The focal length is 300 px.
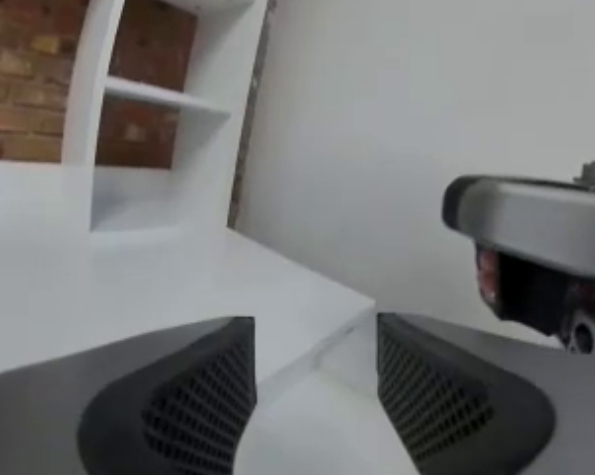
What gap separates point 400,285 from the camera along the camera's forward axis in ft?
2.582

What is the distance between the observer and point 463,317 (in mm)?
699

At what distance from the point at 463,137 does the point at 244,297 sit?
0.597 m

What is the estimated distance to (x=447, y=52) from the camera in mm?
589

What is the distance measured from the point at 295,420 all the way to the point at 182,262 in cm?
27.1

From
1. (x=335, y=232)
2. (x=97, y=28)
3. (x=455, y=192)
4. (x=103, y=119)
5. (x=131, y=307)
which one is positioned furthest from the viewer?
(x=335, y=232)

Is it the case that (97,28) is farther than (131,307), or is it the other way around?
(97,28)

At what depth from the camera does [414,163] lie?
70.3 cm

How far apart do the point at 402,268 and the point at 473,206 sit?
0.702 metres

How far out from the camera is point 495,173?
1.944 feet

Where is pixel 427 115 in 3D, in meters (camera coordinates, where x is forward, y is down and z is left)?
(0.656, -0.293, -0.327)

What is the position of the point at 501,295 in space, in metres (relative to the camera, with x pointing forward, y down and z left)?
(0.149, 0.037, -0.111)

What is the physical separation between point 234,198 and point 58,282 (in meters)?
0.792

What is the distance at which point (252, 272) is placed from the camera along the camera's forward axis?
48.0 cm

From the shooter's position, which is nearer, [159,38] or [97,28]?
[97,28]

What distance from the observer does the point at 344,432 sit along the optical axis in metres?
0.351

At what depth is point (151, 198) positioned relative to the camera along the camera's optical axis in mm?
684

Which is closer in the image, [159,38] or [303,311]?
[303,311]

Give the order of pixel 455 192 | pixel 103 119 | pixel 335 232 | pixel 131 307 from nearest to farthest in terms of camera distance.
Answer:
pixel 455 192, pixel 131 307, pixel 103 119, pixel 335 232

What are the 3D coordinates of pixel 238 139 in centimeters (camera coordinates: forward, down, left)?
(61.9, -20.9, 13.2)

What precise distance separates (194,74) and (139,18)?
0.745 feet

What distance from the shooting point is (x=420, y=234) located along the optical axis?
730 mm

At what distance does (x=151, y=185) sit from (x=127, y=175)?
66mm
